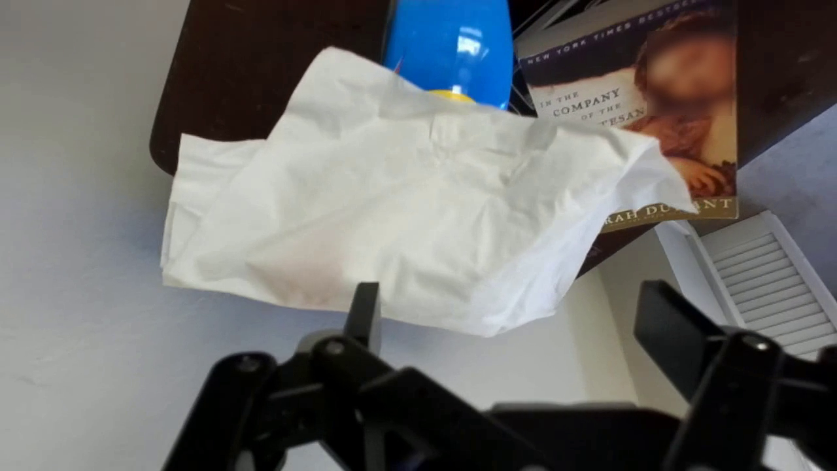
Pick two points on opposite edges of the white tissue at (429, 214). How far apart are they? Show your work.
Real size ≈ 8.6 cm
Edge pixels: (410, 322), (450, 101)
Apparent size = √((450 − 410)² + (322 − 101)²) = 225 px
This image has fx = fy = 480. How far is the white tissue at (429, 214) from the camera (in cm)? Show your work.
Depth = focal length × real size / apparent size = 480 × 8.6 / 225 = 18.3 cm
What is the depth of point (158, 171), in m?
0.762
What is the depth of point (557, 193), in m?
0.169
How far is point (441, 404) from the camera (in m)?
0.088
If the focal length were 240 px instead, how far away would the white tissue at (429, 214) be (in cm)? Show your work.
Depth = focal length × real size / apparent size = 240 × 8.6 / 225 = 9.2 cm
